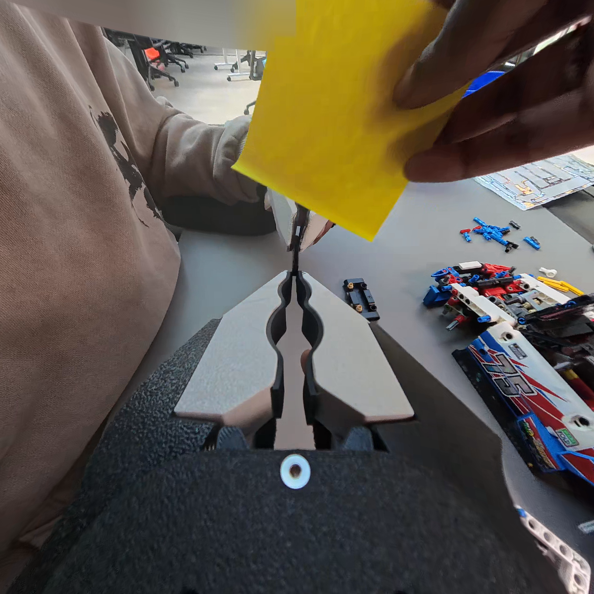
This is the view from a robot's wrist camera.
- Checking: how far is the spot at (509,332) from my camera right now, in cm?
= 20
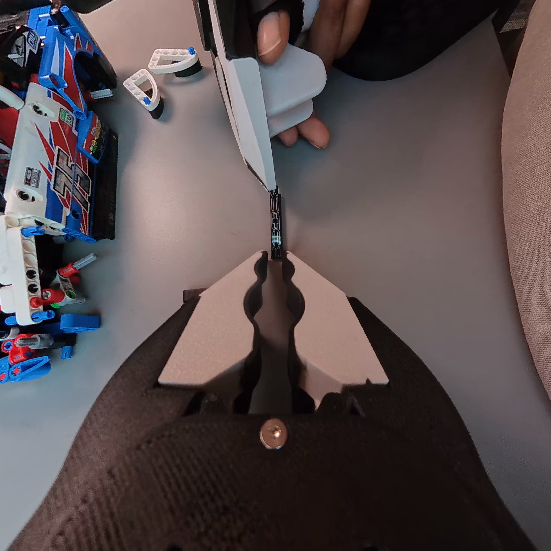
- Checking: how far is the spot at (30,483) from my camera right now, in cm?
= 13
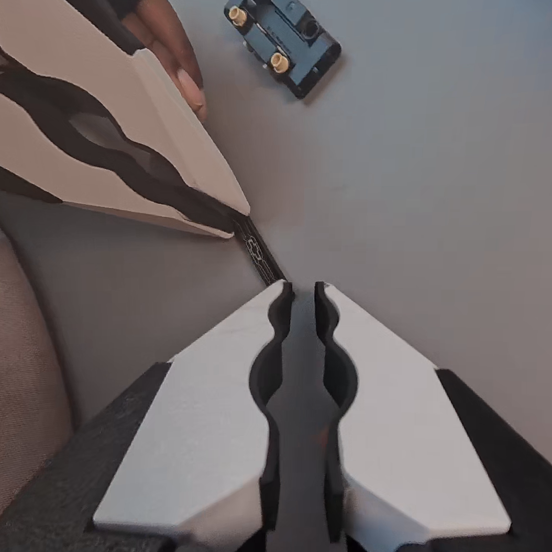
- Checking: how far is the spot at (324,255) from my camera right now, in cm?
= 16
